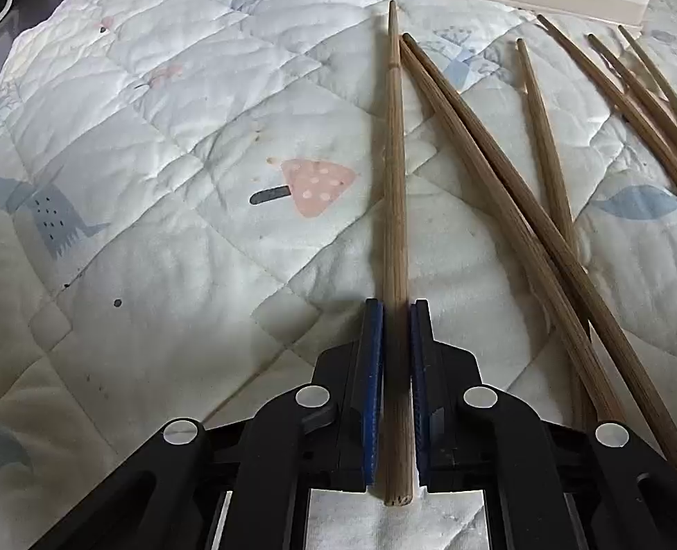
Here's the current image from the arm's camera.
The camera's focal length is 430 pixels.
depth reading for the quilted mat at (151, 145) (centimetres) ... 16.7
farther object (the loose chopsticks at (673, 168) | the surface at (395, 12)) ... surface at (395, 12)
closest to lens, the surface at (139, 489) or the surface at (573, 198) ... surface at (139, 489)
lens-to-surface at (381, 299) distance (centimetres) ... 13.1
